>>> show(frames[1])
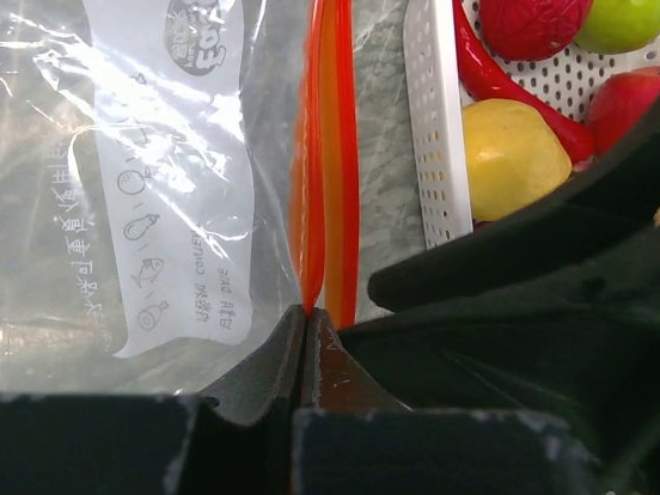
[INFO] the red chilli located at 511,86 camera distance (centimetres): 30.2
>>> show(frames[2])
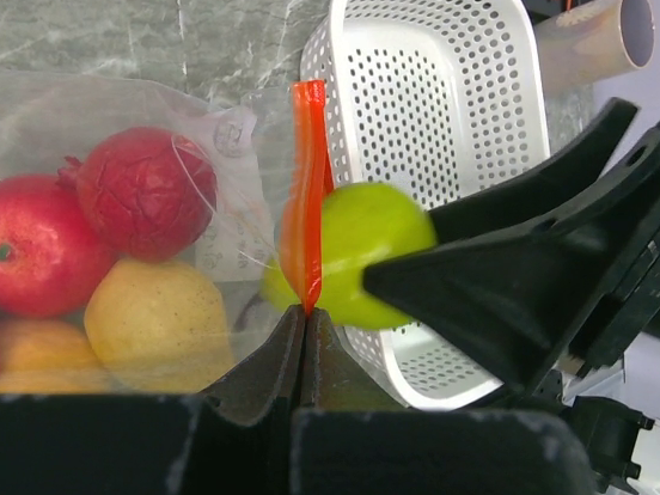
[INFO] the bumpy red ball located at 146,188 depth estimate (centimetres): 25.5
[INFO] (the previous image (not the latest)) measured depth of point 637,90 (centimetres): 30.1
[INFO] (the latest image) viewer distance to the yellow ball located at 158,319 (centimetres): 24.9
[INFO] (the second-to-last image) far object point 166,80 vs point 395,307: point 166,80
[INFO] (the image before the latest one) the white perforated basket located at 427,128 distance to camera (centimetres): 27.8
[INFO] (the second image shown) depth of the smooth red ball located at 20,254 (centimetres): 22.3
